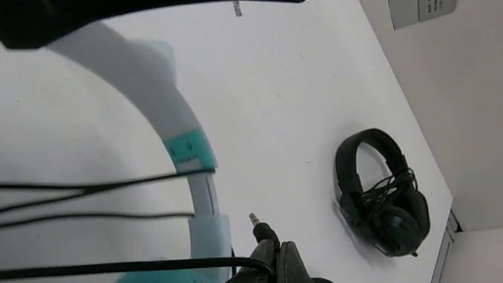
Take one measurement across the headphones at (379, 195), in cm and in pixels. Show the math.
Actual span ≈ 17.9 cm
Endpoints: (351, 137), (407, 254)
Apparent span = √((407 − 351)² + (254 − 137)²) = 130 px
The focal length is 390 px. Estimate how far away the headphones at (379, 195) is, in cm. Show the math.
Distance from the camera = focal length × actual span / apparent span = 390 × 17.9 / 130 = 53.7 cm
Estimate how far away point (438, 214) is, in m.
0.776
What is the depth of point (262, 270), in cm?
10.7
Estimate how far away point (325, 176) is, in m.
0.514
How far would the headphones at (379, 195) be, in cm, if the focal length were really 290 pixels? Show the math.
Distance from the camera = focal length × actual span / apparent span = 290 × 17.9 / 130 = 39.9 cm
